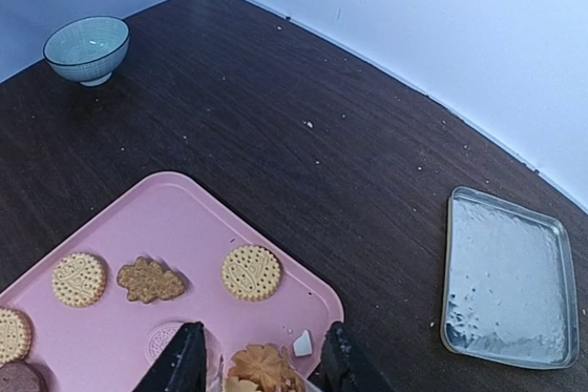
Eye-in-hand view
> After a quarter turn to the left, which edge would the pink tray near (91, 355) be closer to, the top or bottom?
bottom
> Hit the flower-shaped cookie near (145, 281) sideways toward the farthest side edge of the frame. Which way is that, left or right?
right
